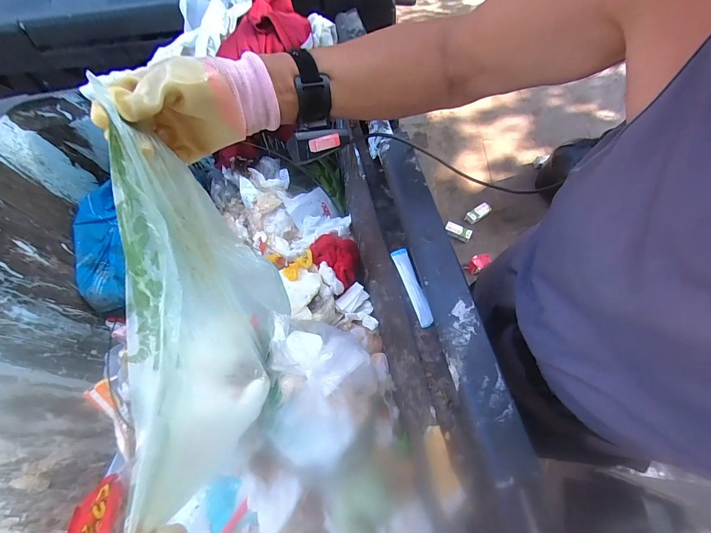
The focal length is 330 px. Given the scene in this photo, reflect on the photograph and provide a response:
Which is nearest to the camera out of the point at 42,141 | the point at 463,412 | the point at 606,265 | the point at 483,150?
the point at 606,265

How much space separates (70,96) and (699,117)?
943 millimetres

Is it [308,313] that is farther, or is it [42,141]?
[42,141]

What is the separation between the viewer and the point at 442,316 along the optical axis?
1.270ft

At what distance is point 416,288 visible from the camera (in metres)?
0.457

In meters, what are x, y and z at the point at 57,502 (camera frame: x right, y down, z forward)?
(-0.512, 0.406, 0.571)

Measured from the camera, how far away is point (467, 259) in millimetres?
1509

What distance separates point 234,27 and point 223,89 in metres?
0.501

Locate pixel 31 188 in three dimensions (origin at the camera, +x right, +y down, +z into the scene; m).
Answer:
(-0.664, -0.160, 0.682)

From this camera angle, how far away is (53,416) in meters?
0.596

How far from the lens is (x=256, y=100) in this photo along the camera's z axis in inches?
12.86

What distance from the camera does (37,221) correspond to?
66.8cm

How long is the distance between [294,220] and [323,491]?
55.1cm

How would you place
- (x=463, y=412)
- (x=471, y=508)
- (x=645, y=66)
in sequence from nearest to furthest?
(x=645, y=66)
(x=471, y=508)
(x=463, y=412)

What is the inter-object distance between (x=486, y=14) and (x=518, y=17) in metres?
0.041

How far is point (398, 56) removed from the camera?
14.51 inches

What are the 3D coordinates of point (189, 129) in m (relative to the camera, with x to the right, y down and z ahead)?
(-0.171, -0.141, 0.343)

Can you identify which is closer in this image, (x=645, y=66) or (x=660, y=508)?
(x=645, y=66)

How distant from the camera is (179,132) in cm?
34.4

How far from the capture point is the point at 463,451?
374 mm

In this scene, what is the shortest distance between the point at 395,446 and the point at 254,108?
511 mm

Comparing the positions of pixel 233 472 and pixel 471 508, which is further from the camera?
pixel 233 472

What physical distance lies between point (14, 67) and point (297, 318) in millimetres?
956
